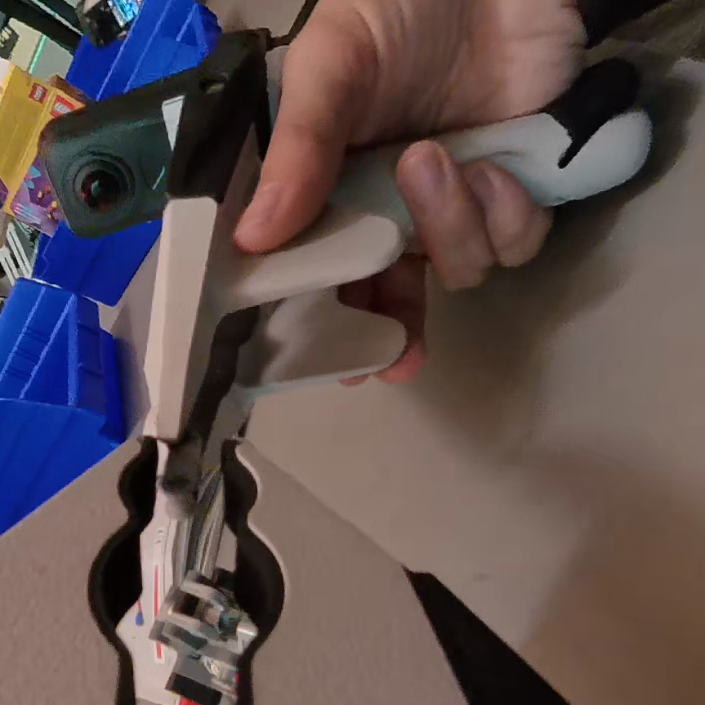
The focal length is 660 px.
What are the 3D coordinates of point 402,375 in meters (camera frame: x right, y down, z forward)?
(0.012, 0.009, 0.206)

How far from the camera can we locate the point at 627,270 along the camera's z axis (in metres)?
0.224

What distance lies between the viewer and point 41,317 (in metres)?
0.602

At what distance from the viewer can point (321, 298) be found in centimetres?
21.6

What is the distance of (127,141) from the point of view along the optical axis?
0.853ft

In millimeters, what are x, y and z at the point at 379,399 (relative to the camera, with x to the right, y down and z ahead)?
(8, 21, 277)

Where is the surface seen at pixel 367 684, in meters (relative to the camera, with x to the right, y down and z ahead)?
(0.002, 0.039, 0.074)

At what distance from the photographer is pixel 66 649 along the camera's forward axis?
7.0 cm

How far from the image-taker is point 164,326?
157 millimetres

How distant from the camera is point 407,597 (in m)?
0.091

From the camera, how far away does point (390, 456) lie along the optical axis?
256 mm

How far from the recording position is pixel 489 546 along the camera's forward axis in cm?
20.4
